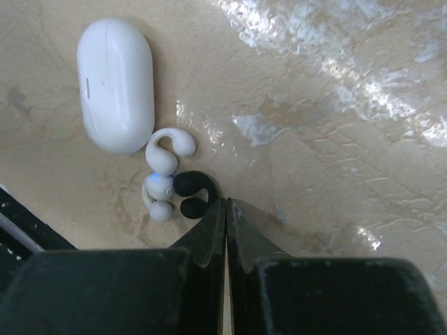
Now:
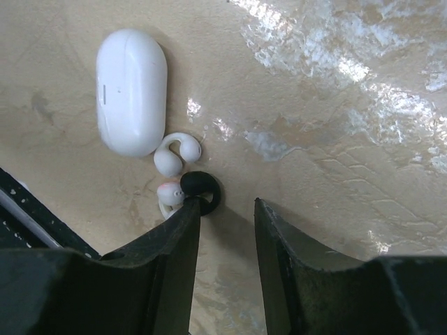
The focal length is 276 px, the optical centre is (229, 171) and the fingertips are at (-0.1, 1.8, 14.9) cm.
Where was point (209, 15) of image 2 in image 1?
out of view
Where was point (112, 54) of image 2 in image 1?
[92, 44]
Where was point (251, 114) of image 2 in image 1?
[238, 96]
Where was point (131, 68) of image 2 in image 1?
[114, 58]
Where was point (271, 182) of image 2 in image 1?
[262, 167]
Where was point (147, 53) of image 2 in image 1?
[129, 40]
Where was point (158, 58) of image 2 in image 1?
[141, 45]
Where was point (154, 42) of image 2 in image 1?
[135, 28]
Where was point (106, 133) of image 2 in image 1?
[93, 130]
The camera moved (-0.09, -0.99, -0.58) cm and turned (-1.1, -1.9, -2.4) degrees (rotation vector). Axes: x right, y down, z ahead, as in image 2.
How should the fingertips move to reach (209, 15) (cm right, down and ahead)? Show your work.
Same point in image 1: out of view, so can't triangulate
Depth by eye ≈ 13.9 cm
Right of the camera = (x − centre x) × depth / focal length = (209 − 229) × 13.9 / 276 = -1.0 cm
Down from the camera = (y − centre y) × depth / focal length = (15 − 171) × 13.9 / 276 = -7.9 cm
Offset = (right, down, depth) − fingertips = (-1.0, -7.9, 13.9) − (-0.1, 1.8, 14.9) = (-0.9, -9.7, -1.0) cm
Is that point where the fingertips would close? no
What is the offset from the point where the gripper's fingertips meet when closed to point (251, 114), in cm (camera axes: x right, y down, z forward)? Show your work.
Same point in image 1: (238, 96)
Lens distortion: small
Corrected for the turn = (238, 96) rotated by (1.1, 1.9, 2.4) degrees = (251, 91)
Shift in y = 91 − 114 = -23 px
Pixels from centre = 91 − 171 = -80 px
Depth = (focal length × move down − pixels from centre × move ahead) / shift = (276 × (-0.99) − (-80) × (-0.58)) / (-23) = (-273.24 − 46.4) / (-23) = -319.64 / (-23) = 13.9 cm
Right of the camera = (x − centre x) × depth / focal length = (251 − 229) × 13.9 / 276 = 1.1 cm
Down from the camera = (y − centre y) × depth / focal length = (114 − 171) × 13.9 / 276 = -2.9 cm
Offset = (right, down, depth) − fingertips = (1.1, -2.9, 13.9) − (-0.1, 1.8, 14.9) = (1.2, -4.7, -1.0) cm
Is that point where the fingertips would close? no
